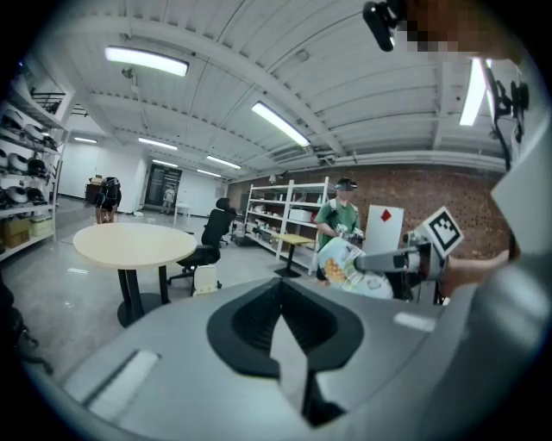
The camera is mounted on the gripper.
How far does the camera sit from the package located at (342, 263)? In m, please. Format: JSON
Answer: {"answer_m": 0.18}
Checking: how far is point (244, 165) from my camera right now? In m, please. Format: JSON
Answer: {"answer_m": 5.02}
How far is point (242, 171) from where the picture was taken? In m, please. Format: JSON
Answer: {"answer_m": 5.50}
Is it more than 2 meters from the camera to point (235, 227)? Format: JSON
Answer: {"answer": true}
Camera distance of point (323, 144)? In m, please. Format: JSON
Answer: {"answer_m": 2.60}
